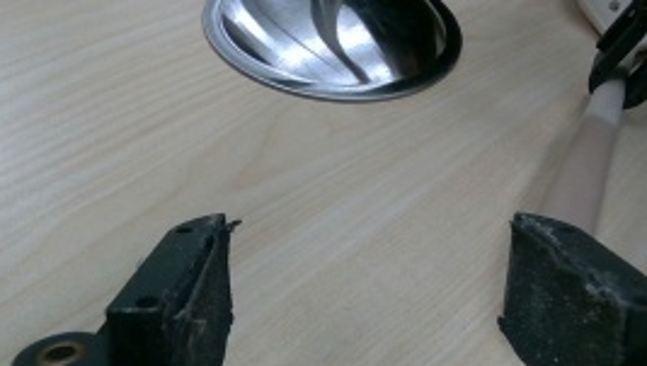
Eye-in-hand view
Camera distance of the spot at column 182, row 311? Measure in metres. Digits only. 0.072
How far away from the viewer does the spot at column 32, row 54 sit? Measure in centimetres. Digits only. 26.0
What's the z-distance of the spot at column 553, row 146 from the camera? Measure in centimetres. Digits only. 25.3
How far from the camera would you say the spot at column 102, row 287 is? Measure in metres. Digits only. 0.178
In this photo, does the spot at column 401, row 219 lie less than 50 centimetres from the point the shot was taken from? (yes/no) Yes.
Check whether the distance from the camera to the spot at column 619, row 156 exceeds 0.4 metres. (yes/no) No.
